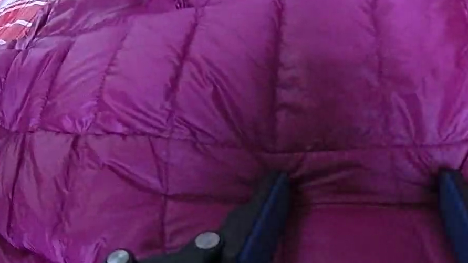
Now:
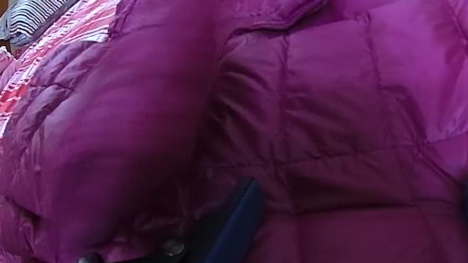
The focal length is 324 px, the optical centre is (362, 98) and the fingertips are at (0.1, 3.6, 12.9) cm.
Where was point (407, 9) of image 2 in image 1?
out of view
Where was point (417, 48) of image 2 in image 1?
[426, 38]
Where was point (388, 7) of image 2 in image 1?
out of view
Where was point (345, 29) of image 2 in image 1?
[348, 1]
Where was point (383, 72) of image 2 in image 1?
[386, 59]
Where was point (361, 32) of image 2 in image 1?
[365, 7]
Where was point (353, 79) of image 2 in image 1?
[353, 61]
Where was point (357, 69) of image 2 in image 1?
[359, 50]
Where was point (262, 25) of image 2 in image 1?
out of view
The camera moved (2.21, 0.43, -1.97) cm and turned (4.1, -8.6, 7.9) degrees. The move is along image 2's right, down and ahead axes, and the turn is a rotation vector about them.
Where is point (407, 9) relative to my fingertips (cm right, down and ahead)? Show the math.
In image 1: out of view, so can't triangulate
Depth ≈ 16.5 cm
Right of the camera ≈ 2.4 cm
Down from the camera ≈ -4.7 cm
Offset = (right, down, depth) - fingertips = (2.4, -4.7, 16.5) - (0.1, 3.6, 12.9) = (2.3, -8.3, 3.6) cm
Between the fingers? no
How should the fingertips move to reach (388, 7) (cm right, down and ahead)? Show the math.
In image 1: out of view, so can't triangulate
Depth ≈ 17.4 cm
Right of the camera ≈ 1.5 cm
Down from the camera ≈ -5.1 cm
Offset = (right, down, depth) - fingertips = (1.5, -5.1, 17.4) - (0.1, 3.6, 12.9) = (1.4, -8.7, 4.5) cm
Between the fingers? no
